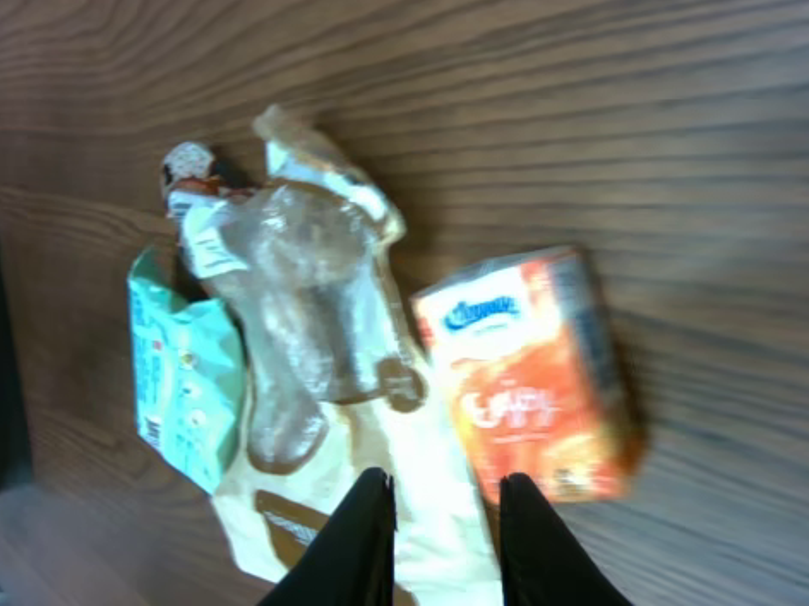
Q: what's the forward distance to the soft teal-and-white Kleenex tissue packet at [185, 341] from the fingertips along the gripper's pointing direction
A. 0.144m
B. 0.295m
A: A.
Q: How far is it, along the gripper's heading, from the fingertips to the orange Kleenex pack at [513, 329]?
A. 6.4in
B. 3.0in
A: B.
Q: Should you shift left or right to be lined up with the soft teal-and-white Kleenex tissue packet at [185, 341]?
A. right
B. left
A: B.
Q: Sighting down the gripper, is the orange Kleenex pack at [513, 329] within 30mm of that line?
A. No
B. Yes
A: B.
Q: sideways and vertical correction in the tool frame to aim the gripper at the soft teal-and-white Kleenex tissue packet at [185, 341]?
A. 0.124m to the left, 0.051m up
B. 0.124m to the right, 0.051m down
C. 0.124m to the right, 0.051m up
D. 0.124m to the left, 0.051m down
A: D.
